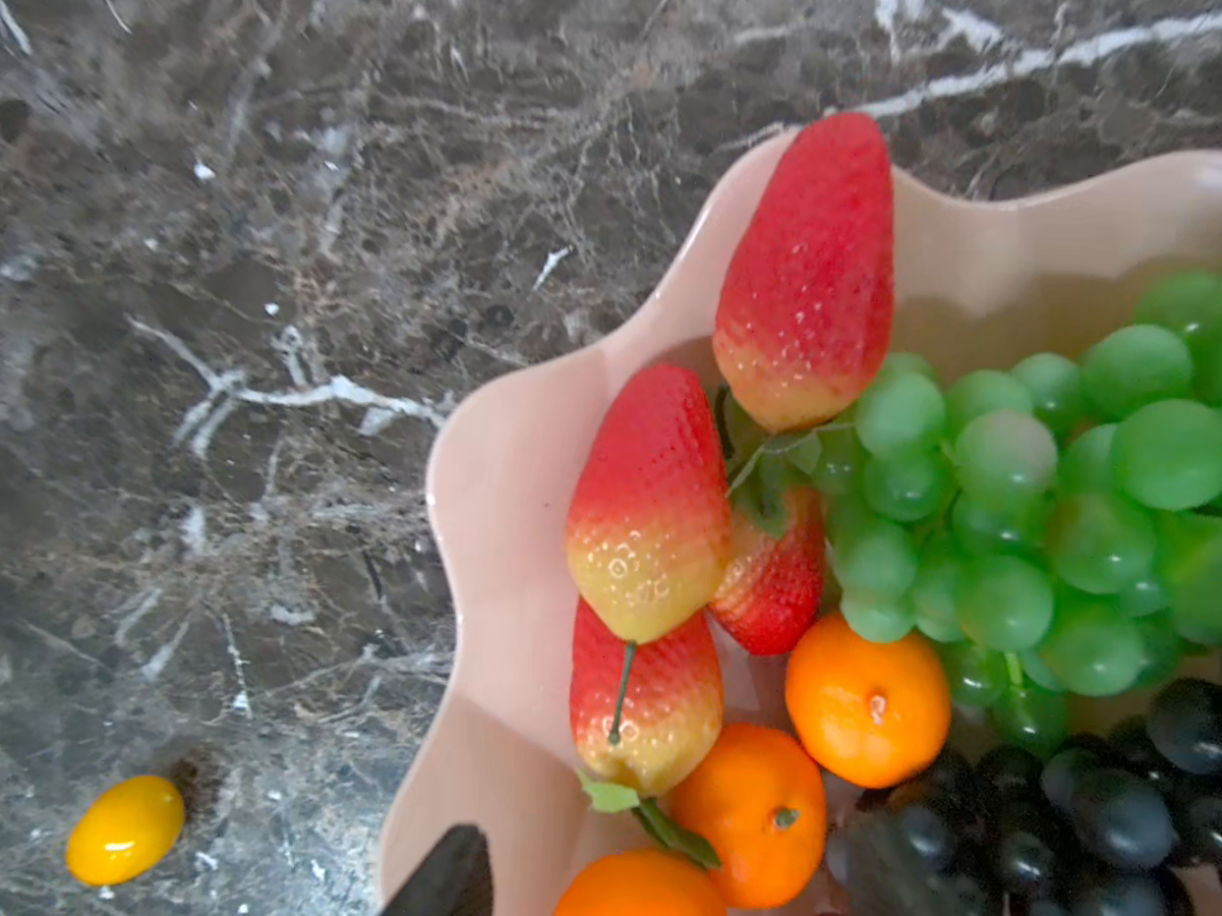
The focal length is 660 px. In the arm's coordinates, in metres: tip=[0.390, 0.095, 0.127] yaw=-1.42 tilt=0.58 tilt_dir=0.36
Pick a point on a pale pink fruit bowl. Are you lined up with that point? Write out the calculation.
Pale pink fruit bowl: pixel (1028, 274)
Spot straight below the gripper: (701, 731)
Error right in the picture ≈ 0.081 m
Error up in the picture ≈ 0.104 m
Picture right, in the arm's axes = (cos(yaw), sin(yaw)) = (cos(-1.42), sin(-1.42)) = (0.150, -0.989)
Picture up, in the arm's axes = (-sin(yaw), cos(yaw)) = (0.989, 0.150)
Move = error right × picture right + error up × picture up = 0.081 × (0.150, -0.989) + 0.104 × (0.989, 0.150) = (0.115, -0.065) m
Target = tip + move = (0.390, 0.095) + (0.115, -0.065) = (0.505, 0.030) m
Length of the move = √(0.115² + (-0.065)²) = 0.132 m
Lined up (within 0.02 m)? 0.132 ≥ 0.02, so no
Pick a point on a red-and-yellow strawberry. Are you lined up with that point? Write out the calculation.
Red-and-yellow strawberry: pixel (766, 601)
Spot straight below the gripper: (701, 731)
Error right in the picture ≈ 0.017 m
Error up in the picture ≈ 0.029 m
Picture right, in the arm's axes = (cos(yaw), sin(yaw)) = (cos(-1.42), sin(-1.42)) = (0.150, -0.989)
Picture up, in the arm's axes = (-sin(yaw), cos(yaw)) = (0.989, 0.150)
Move = error right × picture right + error up × picture up = 0.017 × (0.150, -0.989) + 0.029 × (0.989, 0.150) = (0.031, -0.012) m
Target = tip + move = (0.390, 0.095) + (0.031, -0.012) = (0.421, 0.083) m
Length of the move = √(0.031² + (-0.012)²) = 0.033 m
Lined up (within 0.02 m)? 0.033 ≥ 0.02, so no
